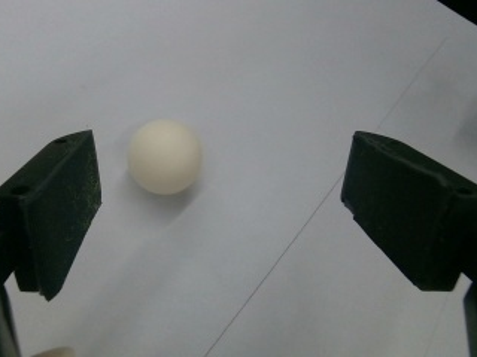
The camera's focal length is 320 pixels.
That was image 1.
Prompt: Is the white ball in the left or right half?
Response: left

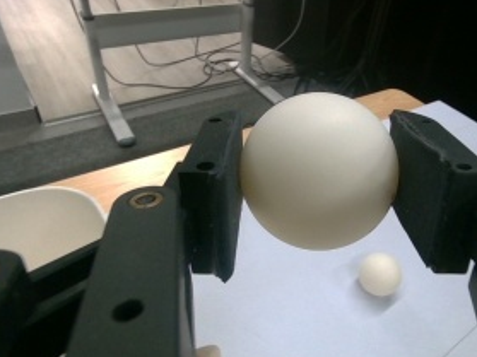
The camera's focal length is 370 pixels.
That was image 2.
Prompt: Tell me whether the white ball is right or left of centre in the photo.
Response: right

